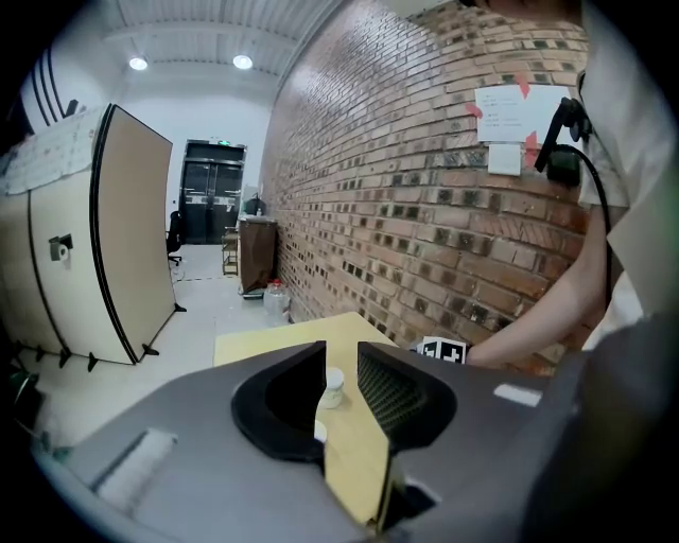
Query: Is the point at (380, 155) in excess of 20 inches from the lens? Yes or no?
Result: Yes
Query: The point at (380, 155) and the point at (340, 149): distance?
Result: 15.0 inches
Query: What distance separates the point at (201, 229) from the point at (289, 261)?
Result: 174.4 inches
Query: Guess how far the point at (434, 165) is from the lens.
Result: 17.2 inches
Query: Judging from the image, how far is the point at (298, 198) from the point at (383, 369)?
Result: 61.6 inches
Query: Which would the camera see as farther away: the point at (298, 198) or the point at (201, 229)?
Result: The point at (201, 229)
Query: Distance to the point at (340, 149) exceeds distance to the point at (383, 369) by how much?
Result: 30.8 inches
